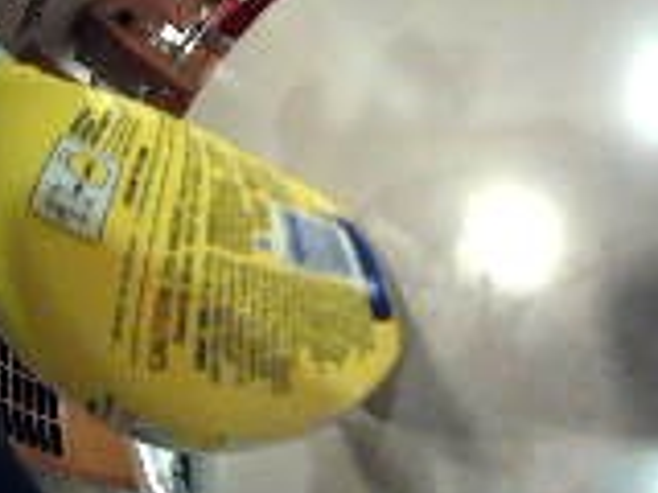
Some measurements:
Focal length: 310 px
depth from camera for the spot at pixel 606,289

7.7 cm

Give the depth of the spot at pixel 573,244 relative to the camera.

8.8 cm

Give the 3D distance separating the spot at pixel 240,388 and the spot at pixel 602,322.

11.1 cm

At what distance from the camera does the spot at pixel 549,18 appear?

10.4 cm

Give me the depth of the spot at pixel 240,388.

8.9 cm

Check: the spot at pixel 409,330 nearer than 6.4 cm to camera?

no

